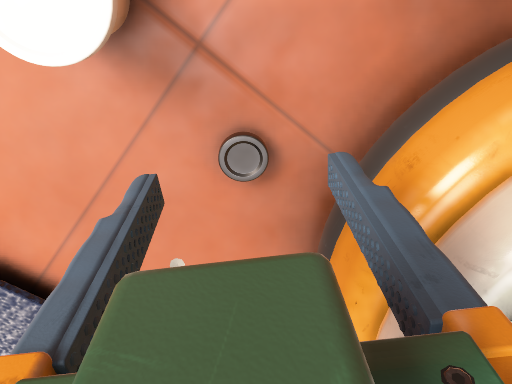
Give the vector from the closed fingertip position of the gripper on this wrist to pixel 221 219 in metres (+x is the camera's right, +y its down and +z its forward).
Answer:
(-0.026, 0.031, 0.151)

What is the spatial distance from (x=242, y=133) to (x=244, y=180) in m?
0.039

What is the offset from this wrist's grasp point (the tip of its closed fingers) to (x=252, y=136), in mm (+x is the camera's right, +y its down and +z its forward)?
(3, -36, 100)

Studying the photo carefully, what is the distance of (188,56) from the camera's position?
25.3 cm

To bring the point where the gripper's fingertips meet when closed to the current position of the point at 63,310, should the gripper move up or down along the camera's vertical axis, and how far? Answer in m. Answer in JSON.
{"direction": "down", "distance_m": 0.037}

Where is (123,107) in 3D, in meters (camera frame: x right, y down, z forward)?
(-0.102, -0.065, 0.268)

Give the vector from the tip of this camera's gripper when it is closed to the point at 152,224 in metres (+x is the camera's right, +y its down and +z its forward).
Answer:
(-0.038, 0.020, -0.021)

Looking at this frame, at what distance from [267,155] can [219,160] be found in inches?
1.50

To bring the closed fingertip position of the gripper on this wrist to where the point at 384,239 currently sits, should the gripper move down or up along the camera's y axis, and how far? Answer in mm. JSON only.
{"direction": "down", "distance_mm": 20}

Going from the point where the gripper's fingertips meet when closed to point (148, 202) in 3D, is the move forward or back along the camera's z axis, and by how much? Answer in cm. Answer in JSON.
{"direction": "back", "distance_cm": 2.2}

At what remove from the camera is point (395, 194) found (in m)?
0.212

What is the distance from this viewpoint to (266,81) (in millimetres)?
264

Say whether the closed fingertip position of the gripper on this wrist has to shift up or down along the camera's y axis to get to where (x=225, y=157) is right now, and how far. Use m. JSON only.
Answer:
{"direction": "up", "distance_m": 0.021}

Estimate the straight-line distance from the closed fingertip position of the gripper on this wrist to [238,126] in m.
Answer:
0.120

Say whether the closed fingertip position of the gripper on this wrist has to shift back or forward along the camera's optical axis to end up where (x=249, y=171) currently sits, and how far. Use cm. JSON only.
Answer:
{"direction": "forward", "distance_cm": 11.5}

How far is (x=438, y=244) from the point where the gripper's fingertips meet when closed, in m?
0.114

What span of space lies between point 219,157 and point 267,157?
38 mm

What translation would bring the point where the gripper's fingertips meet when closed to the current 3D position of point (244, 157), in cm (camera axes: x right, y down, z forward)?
(-0.3, -2.1, 10.9)

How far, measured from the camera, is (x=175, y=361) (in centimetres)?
3.7

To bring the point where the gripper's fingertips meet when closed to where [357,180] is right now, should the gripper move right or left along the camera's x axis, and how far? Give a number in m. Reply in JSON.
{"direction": "right", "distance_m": 0.045}
